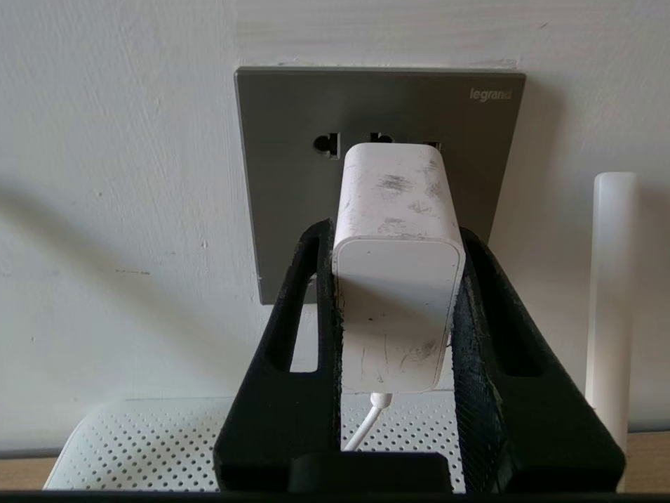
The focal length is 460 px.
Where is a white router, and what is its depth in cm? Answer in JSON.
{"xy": [146, 446], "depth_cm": 19.3}
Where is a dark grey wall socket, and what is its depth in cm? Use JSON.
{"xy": [293, 172], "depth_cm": 15.1}
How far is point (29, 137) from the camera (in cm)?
14.8
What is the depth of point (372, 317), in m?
0.111
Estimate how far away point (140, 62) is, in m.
0.137
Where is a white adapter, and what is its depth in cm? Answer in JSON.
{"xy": [396, 277], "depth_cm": 10.4}
